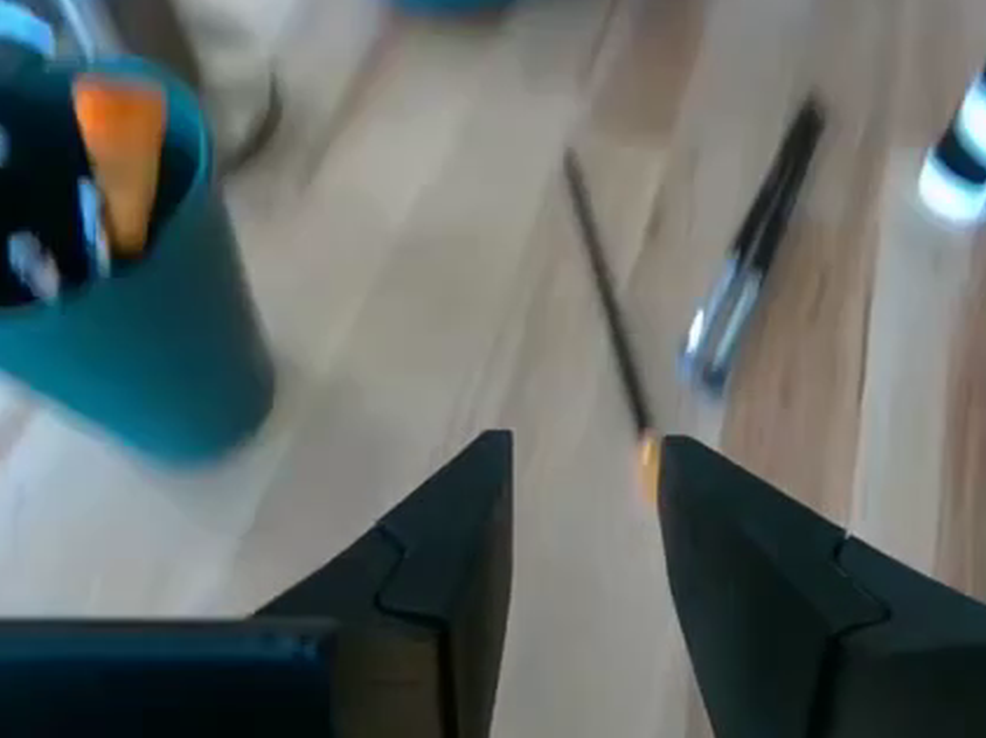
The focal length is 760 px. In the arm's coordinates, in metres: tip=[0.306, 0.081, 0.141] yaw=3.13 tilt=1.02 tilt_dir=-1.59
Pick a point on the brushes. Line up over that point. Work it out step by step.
Brushes: pixel (746, 251)
Going straight down, the gripper lands at: (559, 706)
Error right in the picture ≈ 0.076 m
Error up in the picture ≈ 0.156 m
Picture right, in the arm's axes = (cos(yaw), sin(yaw)) = (cos(3.13), sin(3.13)) = (-1.000, 0.012)
Picture up, in the arm's axes = (-sin(yaw), cos(yaw)) = (-0.012, -1.000)
Move = error right × picture right + error up × picture up = 0.076 × (-1.000, 0.012) + 0.156 × (-0.012, -1.000) = (-0.078, -0.155) m
New position = tip + move = (0.306, 0.081) + (-0.078, -0.155) = (0.228, -0.074) m
Distance to move = √((-0.078)² + (-0.155)²) = 0.174 m
Already lined up (within 0.02 m)? 0.174 ≥ 0.02, so no
